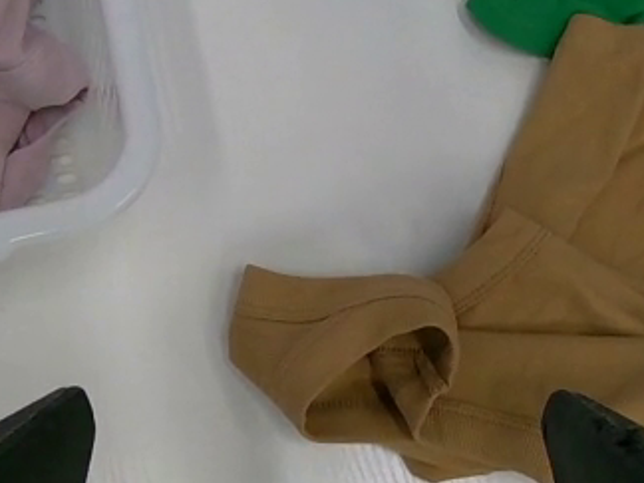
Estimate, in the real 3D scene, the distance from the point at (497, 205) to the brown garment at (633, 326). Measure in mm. I'd say 90 millimetres.
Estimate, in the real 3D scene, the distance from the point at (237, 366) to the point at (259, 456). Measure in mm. I'd say 44 millimetres.
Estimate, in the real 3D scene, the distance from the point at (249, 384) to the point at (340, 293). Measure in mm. I'd say 66 millimetres.
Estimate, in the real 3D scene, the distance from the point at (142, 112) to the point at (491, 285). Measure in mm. I'd say 174 millimetres.
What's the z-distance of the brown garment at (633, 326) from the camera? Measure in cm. It's about 35.3 centimetres away.
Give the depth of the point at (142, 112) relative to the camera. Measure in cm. Around 29.3 centimetres.
